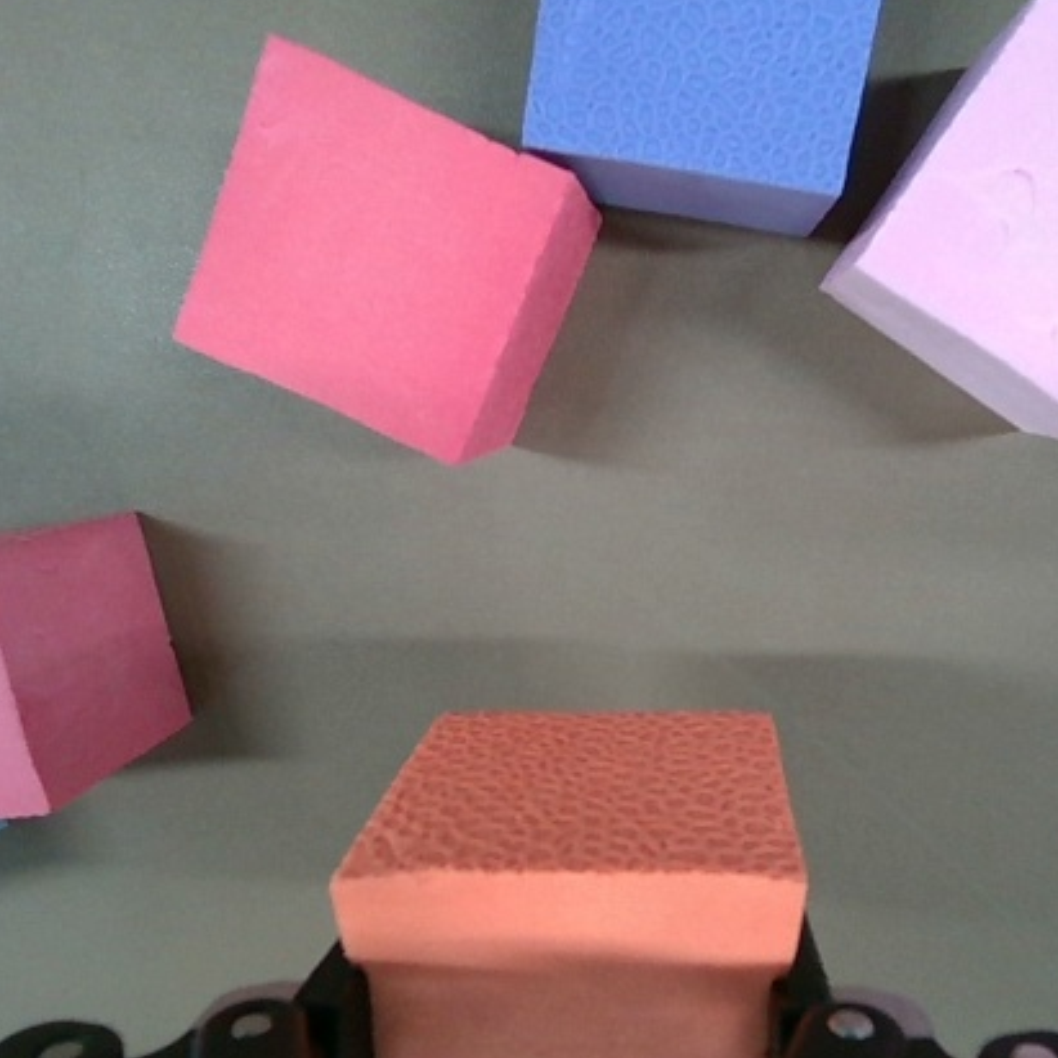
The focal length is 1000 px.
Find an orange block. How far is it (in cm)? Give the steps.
Position in the image: (567, 897)
Endpoints: (351, 956), (791, 956)
Span in the image = 791 − 351 = 440 px
Actual span ≈ 5.8 cm
Distance = focal length × actual span ÷ span in the image = 1000 × 5.8 ÷ 440 = 13.2 cm
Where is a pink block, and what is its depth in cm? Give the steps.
Position in the image: (389, 266)
Endpoints: (319, 399), (445, 120)
Span in the image = √((445 − 319)² + (399 − 120)²) = 306 px
Actual span ≈ 5.7 cm
Distance = focal length × actual span ÷ span in the image = 1000 × 5.7 ÷ 306 = 18.6 cm
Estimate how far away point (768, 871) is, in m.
0.128
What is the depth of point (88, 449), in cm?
26.1
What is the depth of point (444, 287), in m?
0.188
